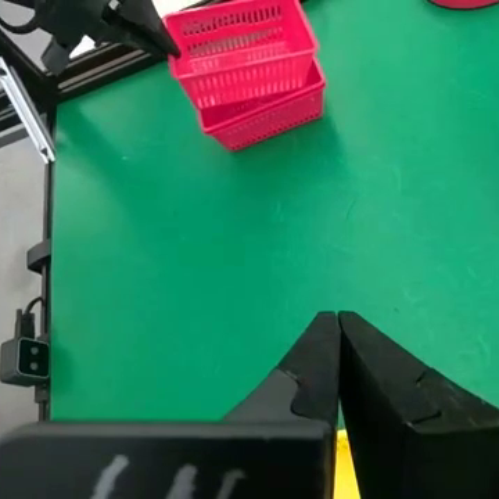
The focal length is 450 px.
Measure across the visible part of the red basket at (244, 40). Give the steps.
Physical size: about 16.5 cm
Opposite edges: (169, 64), (313, 36)
Size in pixels = sqrt((313 - 169)^2 + (64 - 36)^2) = 147 px
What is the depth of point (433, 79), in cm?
52.6
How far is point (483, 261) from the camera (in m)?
0.423
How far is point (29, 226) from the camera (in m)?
1.841
